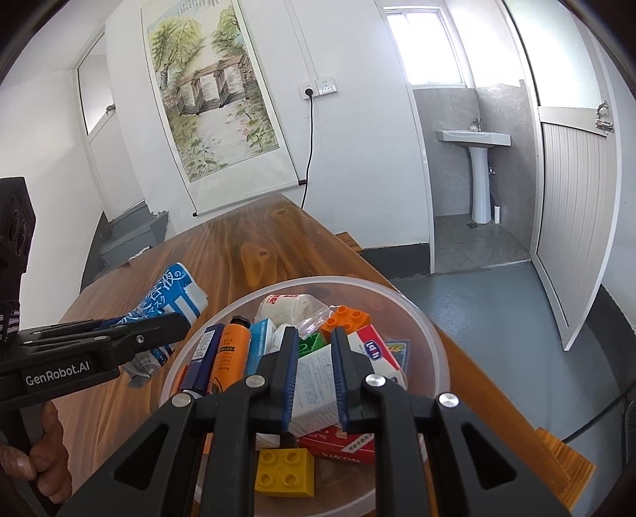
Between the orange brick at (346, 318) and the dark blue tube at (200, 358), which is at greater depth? orange brick
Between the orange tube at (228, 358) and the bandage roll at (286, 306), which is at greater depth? bandage roll
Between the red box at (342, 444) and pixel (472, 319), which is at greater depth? pixel (472, 319)
